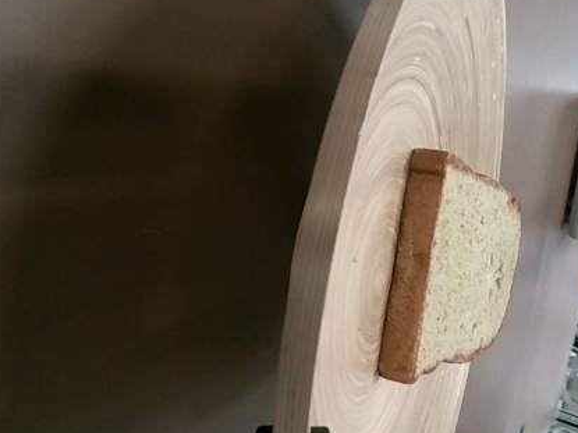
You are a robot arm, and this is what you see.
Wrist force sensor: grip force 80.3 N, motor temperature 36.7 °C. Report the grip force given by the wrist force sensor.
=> The grip force is 80.3 N.
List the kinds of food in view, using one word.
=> Bread
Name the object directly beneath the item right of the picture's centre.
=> a light wooden dish
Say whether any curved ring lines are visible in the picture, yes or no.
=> Yes, curved ring lines are visible.
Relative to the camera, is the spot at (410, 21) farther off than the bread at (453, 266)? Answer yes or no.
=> No
